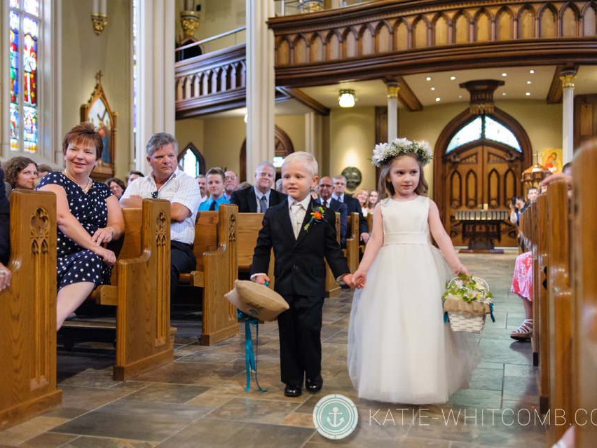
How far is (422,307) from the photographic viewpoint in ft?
9.30

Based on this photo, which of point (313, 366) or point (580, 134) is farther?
point (580, 134)

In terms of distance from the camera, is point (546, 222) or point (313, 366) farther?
point (313, 366)

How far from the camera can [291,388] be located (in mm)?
2982

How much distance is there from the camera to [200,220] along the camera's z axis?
4706mm

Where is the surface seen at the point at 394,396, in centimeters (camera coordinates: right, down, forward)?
(44, 79, 273)

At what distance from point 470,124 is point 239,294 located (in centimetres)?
1417

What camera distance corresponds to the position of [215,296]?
4410mm

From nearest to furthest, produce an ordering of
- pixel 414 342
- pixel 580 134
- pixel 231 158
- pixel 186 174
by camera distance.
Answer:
pixel 414 342 < pixel 186 174 < pixel 580 134 < pixel 231 158

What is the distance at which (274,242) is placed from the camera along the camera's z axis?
3146mm

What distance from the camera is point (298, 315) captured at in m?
3.05

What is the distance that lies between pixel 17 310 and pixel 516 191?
48.2 feet

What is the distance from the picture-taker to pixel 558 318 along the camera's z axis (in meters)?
1.78

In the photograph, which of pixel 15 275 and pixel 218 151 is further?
pixel 218 151

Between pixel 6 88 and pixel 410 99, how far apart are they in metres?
8.91

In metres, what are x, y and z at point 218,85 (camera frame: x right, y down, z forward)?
(-1.87, -3.27, 13.93)

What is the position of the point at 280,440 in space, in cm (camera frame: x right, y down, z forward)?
(-7, 86, 234)

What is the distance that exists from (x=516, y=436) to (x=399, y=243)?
1044 mm

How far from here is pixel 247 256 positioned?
19.1ft

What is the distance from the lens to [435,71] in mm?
11508

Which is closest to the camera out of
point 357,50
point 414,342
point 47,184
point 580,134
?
point 414,342

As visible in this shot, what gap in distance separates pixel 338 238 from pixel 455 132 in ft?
31.0

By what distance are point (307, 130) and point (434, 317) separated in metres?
13.9
